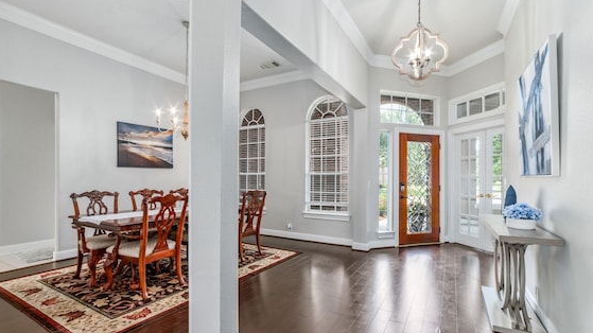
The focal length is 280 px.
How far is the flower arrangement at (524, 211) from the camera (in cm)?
229.2
